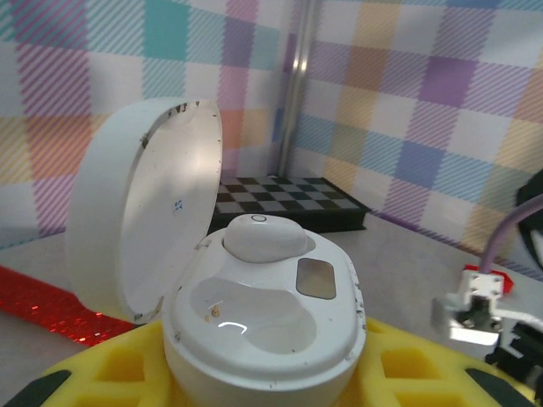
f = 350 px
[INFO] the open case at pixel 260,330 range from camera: 6 cm
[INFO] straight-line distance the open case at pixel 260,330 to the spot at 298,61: 87 cm
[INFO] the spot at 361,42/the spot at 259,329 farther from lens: the spot at 361,42
